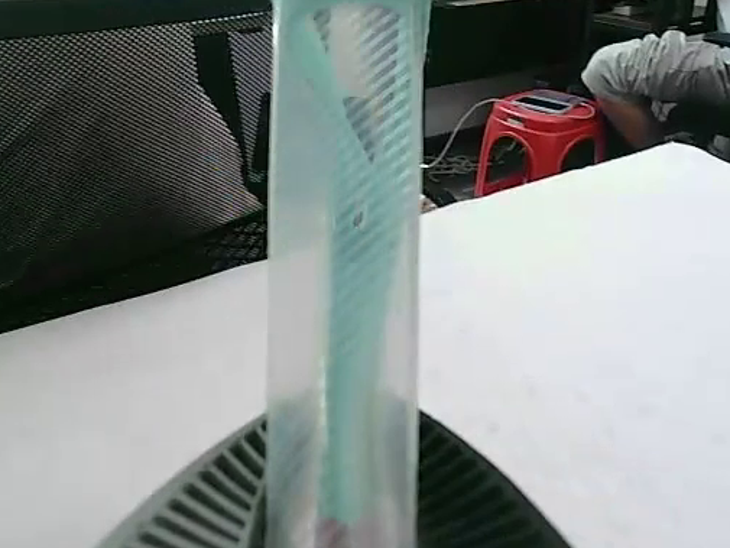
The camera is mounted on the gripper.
In the comparison between the red stool located at x=539, y=119 and the spot at pixel x=391, y=172, the closer to the camera is the spot at pixel x=391, y=172.
In the comparison between the spot at pixel x=354, y=219 and the spot at pixel x=464, y=375, the closer to the camera is the spot at pixel x=354, y=219.
In the comparison between the pouch located at x=346, y=301 and the spot at pixel x=260, y=354, the closer to the camera is the pouch located at x=346, y=301.
In the comparison between the spot at pixel x=398, y=493 and the spot at pixel x=681, y=112, the closer to the camera is the spot at pixel x=398, y=493.
The photo places the spot at pixel x=477, y=291 at a depth of 51.9 centimetres.
The pouch located at x=346, y=301 and the red stool located at x=539, y=119 are 170.1 centimetres apart.
